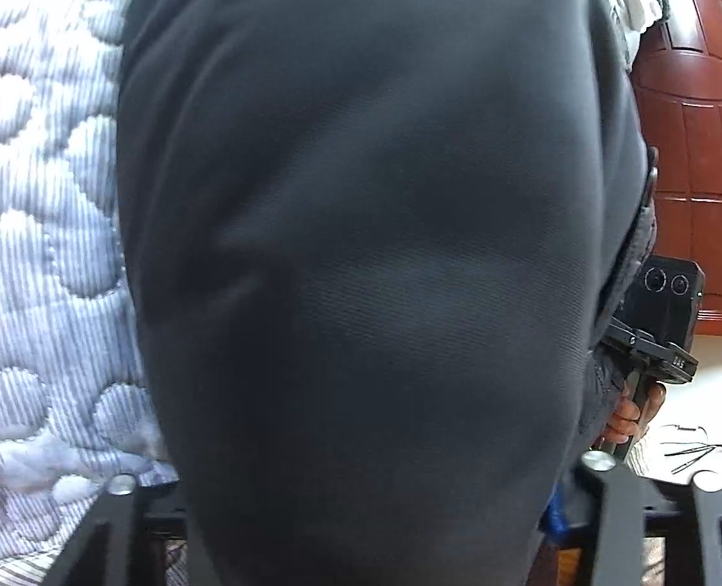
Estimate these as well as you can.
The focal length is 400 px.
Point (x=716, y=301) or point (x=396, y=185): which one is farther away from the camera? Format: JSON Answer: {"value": "point (x=716, y=301)"}
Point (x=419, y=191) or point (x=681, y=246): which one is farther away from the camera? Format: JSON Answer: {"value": "point (x=681, y=246)"}
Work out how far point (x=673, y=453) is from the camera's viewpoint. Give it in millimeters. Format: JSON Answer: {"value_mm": 991}
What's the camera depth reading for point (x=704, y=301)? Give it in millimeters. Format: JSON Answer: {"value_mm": 929}
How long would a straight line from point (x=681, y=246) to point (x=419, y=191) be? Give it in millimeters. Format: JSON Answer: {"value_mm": 1376}
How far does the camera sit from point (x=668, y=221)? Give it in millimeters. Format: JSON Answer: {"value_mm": 975}
